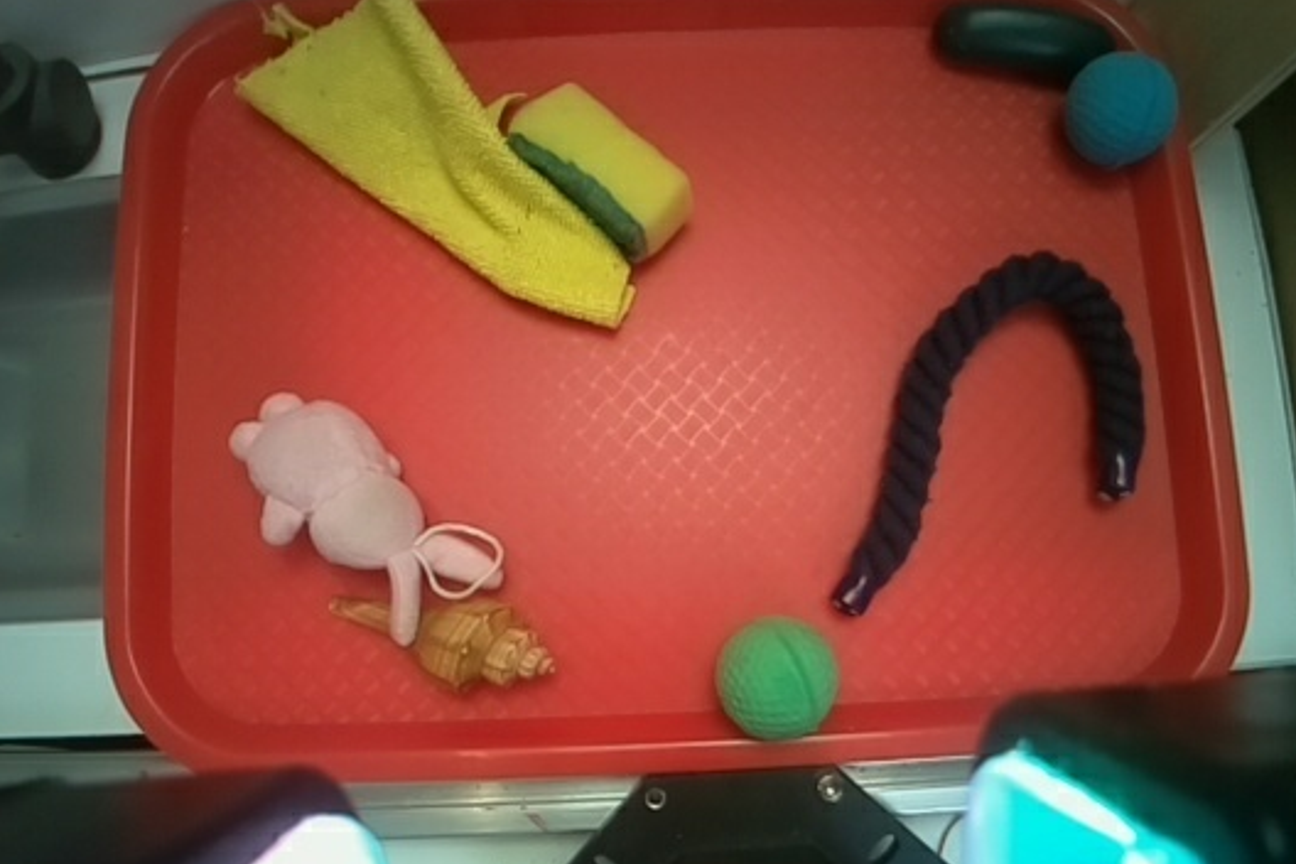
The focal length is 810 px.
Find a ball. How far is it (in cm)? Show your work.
Pixel: (776, 676)
Opposite edges: (715, 678), (838, 678)
Span in the image = 838 - 715 = 123 px
Actual span ≈ 4.1 cm
Distance from the camera = focal length * actual span / span in the image = 810 * 4.1 / 123 = 27.0 cm
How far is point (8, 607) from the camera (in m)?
0.29
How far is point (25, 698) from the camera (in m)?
0.28
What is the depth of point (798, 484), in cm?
29.9
